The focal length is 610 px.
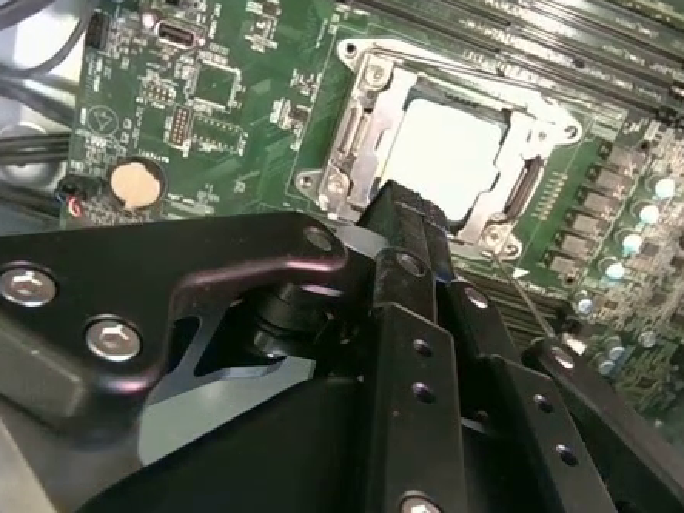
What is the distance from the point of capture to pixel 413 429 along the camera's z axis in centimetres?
7.7

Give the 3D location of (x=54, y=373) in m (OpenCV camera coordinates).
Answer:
(-0.031, 0.013, 0.068)

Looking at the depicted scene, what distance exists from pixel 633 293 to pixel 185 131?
8.36 inches

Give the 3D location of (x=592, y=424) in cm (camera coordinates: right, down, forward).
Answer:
(4.5, 3.0, 10.7)

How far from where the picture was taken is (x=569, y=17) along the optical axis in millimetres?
224

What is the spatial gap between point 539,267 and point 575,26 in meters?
0.10

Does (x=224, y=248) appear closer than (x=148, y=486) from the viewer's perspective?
No

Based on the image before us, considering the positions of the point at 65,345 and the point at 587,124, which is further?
the point at 587,124

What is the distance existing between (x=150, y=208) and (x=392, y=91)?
116 millimetres

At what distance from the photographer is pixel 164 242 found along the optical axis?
0.09 meters

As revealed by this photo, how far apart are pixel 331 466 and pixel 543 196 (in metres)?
0.21

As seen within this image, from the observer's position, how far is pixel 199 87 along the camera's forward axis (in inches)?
9.58

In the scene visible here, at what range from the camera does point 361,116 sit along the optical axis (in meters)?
0.24

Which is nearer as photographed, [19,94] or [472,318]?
[472,318]

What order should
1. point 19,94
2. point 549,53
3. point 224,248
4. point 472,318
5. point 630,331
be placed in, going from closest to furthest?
point 224,248
point 472,318
point 549,53
point 19,94
point 630,331

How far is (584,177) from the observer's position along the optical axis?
254mm

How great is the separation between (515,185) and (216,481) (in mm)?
211

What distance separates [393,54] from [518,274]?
0.11 meters

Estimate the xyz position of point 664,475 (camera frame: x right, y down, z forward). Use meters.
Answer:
(0.053, 0.036, 0.098)

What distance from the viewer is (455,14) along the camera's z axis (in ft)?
0.74

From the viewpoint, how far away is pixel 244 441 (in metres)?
0.07

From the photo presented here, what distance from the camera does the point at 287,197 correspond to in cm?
26.3

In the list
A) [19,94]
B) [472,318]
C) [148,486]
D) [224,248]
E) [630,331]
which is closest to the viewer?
[148,486]
